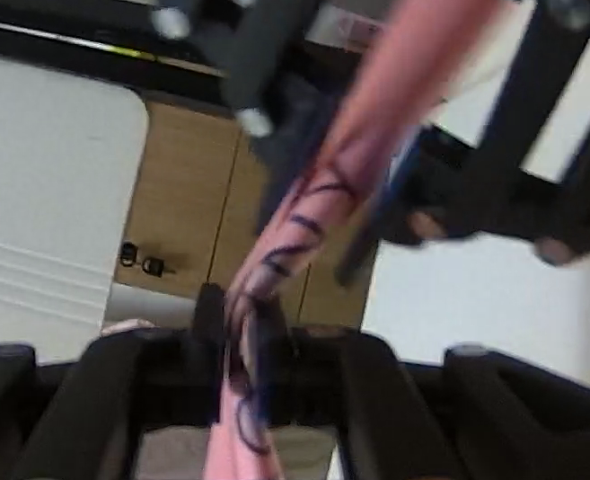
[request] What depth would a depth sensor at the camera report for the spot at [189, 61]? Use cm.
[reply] about 45.9 cm
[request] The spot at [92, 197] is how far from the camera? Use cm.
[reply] about 46.0 cm
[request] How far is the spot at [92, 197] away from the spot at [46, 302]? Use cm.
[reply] about 8.4 cm
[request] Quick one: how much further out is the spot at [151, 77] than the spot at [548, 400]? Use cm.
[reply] about 37.4 cm
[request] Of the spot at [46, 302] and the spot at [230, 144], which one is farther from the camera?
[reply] the spot at [230, 144]
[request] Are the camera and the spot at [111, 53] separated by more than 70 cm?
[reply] no
